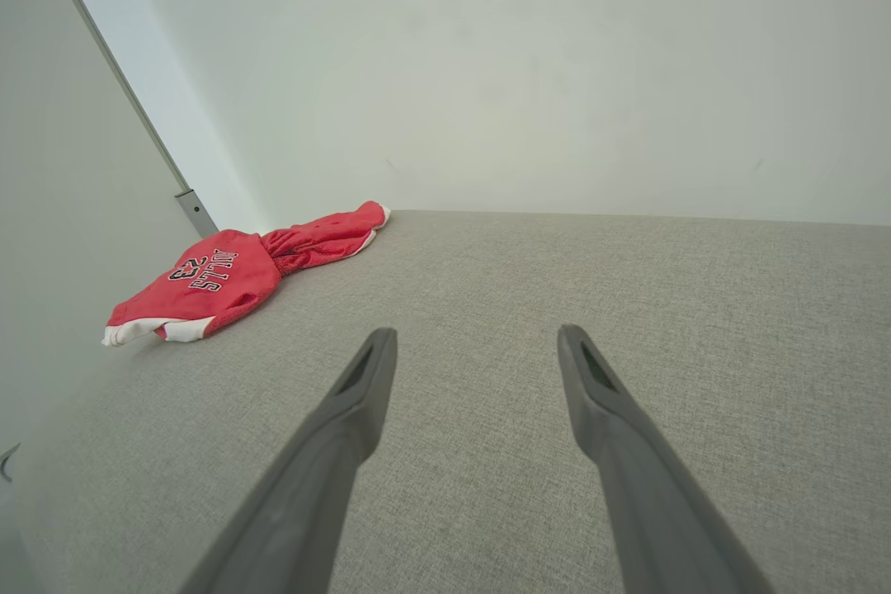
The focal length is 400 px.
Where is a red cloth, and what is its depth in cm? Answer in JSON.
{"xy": [232, 266], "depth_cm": 41.0}
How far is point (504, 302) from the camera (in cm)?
29.3
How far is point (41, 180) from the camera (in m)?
0.755
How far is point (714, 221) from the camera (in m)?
0.345
